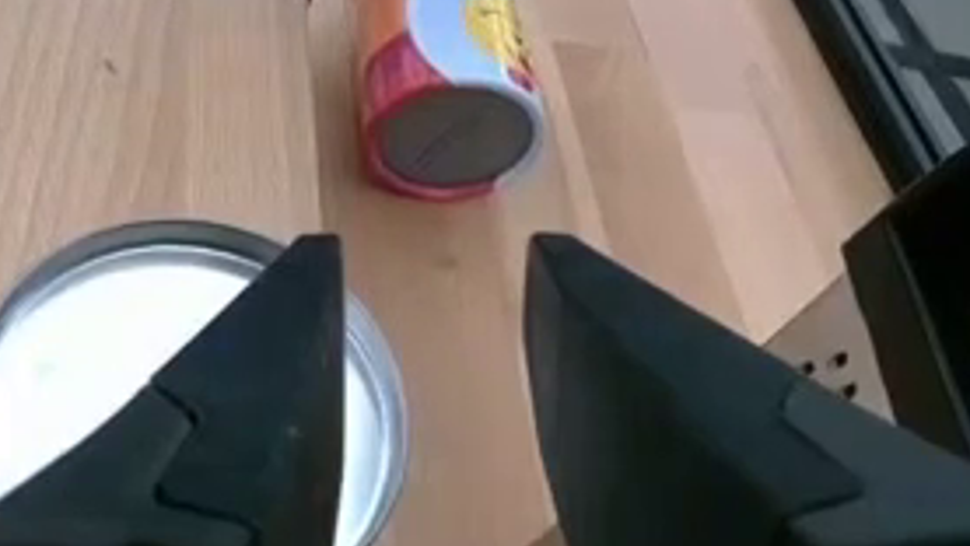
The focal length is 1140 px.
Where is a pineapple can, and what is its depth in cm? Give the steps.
Pixel: (442, 71)
Edges: (357, 62), (528, 57)
Size in pixels = √((528 - 357)² + (62 - 57)²) = 171 px
True size ≈ 5.9 cm
Depth = focal length × true size / size in pixels = 1140 × 5.9 / 171 = 39.3 cm
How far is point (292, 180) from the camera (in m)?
0.34
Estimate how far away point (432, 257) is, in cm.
39.4
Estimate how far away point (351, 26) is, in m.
0.47
